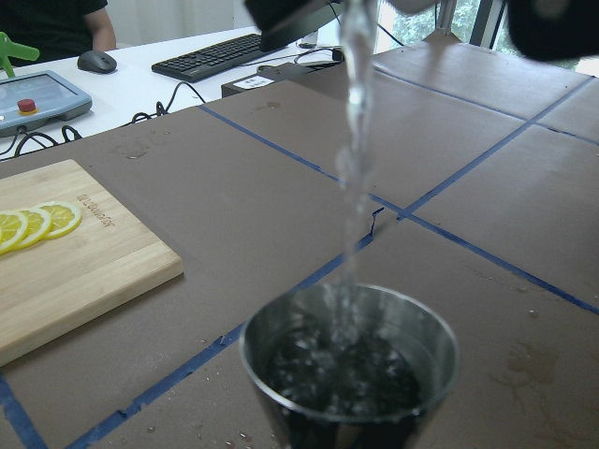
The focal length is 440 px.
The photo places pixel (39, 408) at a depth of 28.8 centimeters.
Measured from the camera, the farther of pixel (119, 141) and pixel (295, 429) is pixel (119, 141).
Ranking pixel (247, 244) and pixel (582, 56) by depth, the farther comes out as pixel (247, 244).
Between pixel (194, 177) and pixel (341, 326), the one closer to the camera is pixel (341, 326).
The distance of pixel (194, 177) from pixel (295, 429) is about 47.4 centimeters.
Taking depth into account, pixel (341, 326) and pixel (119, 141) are 55.4 centimeters apart.
